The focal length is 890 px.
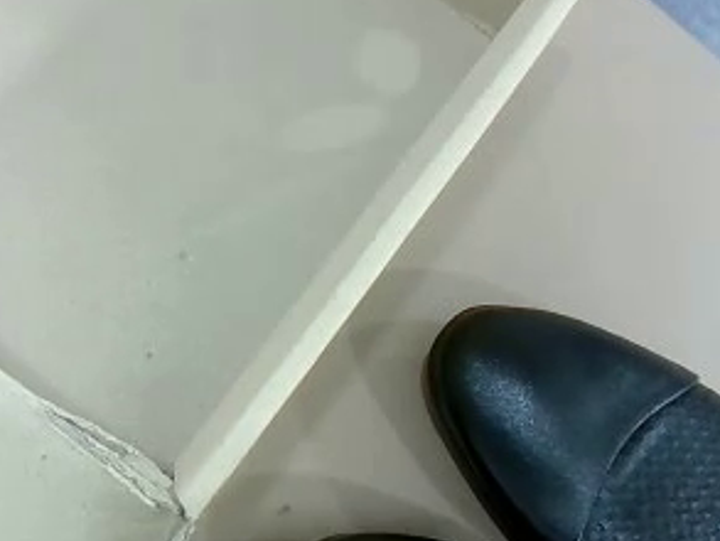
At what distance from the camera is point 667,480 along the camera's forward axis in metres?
0.25

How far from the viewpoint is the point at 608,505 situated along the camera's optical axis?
0.25 m

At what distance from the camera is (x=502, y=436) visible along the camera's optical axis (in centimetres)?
26.2

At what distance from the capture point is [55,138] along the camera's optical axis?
283 mm

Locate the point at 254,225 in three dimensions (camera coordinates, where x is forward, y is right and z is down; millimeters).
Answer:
(292, -35, -15)

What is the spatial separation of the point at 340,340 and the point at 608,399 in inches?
3.47

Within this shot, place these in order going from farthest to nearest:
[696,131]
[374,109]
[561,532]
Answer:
1. [696,131]
2. [374,109]
3. [561,532]

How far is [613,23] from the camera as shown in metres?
0.35

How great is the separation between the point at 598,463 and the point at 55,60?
221 mm

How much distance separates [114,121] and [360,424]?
13.0cm

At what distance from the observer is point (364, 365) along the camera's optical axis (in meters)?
0.29

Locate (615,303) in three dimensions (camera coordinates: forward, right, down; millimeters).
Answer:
(319, 94, 11)

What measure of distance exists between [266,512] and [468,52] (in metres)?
0.18

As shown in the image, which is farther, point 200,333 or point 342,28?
point 342,28

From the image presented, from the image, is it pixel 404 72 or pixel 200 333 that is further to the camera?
pixel 404 72

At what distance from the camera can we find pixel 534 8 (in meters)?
0.20

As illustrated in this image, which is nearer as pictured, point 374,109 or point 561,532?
point 561,532

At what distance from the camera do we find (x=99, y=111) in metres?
0.29

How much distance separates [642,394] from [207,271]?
14.4 centimetres

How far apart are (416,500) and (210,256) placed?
4.09 inches

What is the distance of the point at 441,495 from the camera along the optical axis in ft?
0.94

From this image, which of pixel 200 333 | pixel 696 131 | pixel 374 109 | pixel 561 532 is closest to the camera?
pixel 561 532

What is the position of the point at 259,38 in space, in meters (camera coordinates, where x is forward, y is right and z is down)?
(0.309, -0.034, -0.083)
